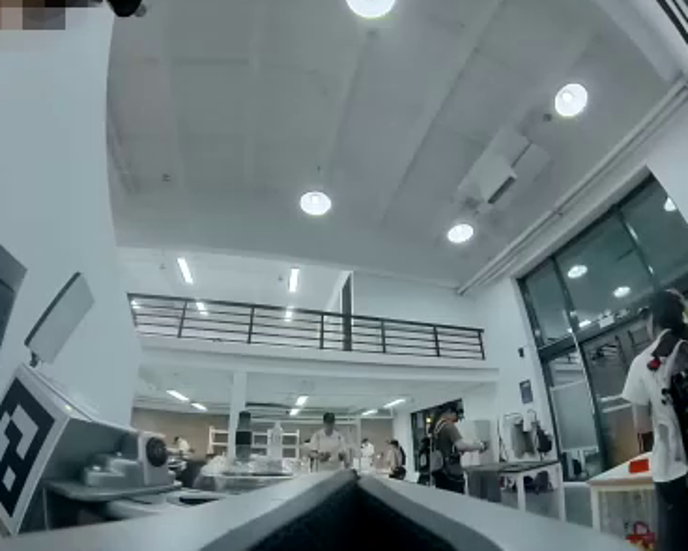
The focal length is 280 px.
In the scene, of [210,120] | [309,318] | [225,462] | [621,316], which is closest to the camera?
[225,462]

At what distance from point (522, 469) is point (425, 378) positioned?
2.967 meters

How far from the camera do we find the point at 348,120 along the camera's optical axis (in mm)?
4531

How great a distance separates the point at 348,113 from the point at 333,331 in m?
3.933

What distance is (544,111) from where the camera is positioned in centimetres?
369.6

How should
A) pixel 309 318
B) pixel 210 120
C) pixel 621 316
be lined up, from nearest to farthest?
1. pixel 621 316
2. pixel 210 120
3. pixel 309 318

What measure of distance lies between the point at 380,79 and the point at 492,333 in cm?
532.1

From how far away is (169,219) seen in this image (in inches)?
213.31

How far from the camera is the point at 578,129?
360.0cm

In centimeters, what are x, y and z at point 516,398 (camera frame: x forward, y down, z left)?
(454.9, 229.7, -339.5)

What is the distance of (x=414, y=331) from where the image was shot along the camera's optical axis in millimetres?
5811

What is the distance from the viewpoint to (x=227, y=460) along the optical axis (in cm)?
115.2

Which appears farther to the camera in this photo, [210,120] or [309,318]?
[309,318]

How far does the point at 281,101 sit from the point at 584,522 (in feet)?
22.618

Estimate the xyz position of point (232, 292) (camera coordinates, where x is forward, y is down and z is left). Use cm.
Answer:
(785.2, 41.1, 317.5)

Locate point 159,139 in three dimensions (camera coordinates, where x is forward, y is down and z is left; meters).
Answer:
(4.494, -2.526, 3.225)

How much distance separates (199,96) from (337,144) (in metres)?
2.385

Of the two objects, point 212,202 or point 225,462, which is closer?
point 225,462

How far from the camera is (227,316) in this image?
16.510 feet

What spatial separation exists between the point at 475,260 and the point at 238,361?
5591mm

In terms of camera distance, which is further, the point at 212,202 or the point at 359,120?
the point at 212,202

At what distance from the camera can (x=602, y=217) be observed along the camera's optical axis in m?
3.918

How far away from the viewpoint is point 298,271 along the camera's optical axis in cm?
722.9
